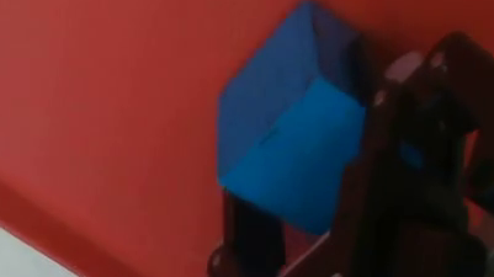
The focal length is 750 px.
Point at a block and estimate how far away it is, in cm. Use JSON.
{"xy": [287, 136], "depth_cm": 22.2}
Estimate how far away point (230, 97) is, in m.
0.263
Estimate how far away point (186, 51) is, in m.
0.267
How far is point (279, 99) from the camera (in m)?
0.226
